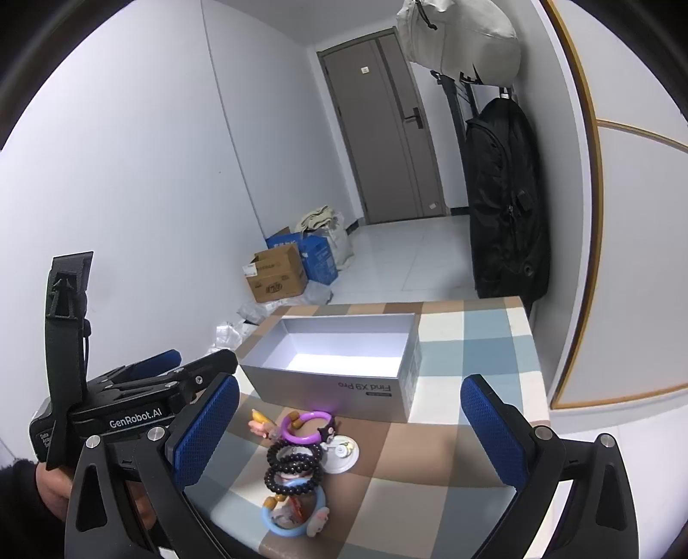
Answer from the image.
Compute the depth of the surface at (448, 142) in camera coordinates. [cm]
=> ~200.5 centimeters
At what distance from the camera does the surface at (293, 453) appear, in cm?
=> ~22.1 centimeters
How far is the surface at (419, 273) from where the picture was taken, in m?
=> ~1.479 meters
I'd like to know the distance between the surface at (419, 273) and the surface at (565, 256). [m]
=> ~1.141 meters
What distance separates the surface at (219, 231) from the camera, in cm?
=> ~119.5 centimeters
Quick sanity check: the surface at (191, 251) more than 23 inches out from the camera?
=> yep
